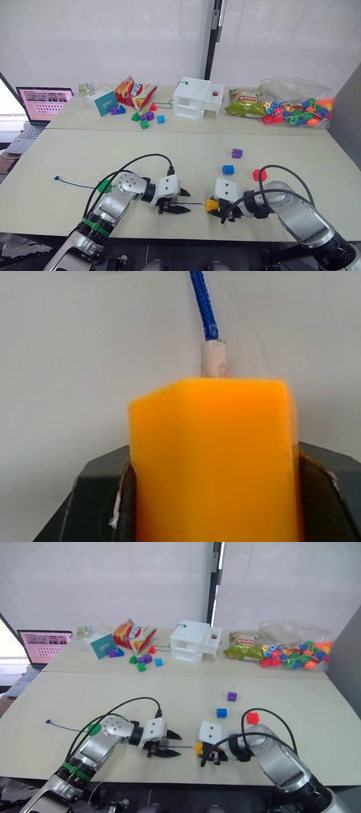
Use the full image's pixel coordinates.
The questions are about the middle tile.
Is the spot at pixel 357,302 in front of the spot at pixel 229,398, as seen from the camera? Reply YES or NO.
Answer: NO
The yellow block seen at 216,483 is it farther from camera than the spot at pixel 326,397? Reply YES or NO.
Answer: NO
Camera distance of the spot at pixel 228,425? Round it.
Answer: Around 3 in
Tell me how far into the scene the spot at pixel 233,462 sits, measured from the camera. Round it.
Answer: Around 3 in
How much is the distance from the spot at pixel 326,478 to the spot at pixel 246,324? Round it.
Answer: Around 2 in
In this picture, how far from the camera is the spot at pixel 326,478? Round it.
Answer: Around 3 in
